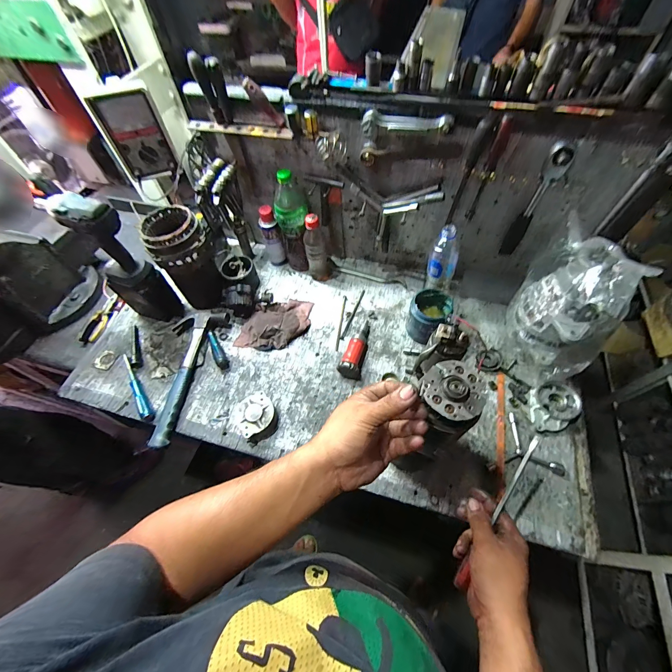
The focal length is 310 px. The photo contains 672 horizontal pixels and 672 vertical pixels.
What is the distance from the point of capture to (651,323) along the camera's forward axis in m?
1.269

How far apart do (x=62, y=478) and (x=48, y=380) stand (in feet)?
1.426

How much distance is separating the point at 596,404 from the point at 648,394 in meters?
0.241

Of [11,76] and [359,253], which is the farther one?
[11,76]

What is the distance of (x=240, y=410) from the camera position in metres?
0.642

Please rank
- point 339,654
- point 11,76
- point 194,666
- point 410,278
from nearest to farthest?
1. point 194,666
2. point 339,654
3. point 410,278
4. point 11,76

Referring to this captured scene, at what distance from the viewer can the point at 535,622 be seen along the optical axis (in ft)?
3.902

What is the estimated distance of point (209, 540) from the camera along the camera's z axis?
0.322 metres

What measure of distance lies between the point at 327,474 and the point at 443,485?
0.356 metres

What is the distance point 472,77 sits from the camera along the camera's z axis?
498mm

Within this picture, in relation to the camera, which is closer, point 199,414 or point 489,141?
point 489,141

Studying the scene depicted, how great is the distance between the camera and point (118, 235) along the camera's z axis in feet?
2.042

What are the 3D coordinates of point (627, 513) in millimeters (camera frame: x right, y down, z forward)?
(1212, 736, 1291)

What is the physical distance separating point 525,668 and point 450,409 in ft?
0.894

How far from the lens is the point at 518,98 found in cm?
49.5

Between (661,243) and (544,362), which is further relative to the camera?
(661,243)

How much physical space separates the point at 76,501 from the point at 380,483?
1499 mm

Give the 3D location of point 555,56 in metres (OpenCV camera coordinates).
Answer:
(0.314, -0.399, 0.445)

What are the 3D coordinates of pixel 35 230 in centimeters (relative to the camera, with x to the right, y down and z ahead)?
(-86.0, -30.1, 89.0)

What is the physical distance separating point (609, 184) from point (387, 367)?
53.5 centimetres

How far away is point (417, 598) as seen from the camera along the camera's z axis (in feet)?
3.740

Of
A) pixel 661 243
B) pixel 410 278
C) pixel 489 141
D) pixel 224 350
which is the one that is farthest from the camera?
pixel 661 243

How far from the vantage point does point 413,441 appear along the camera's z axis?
0.336 metres
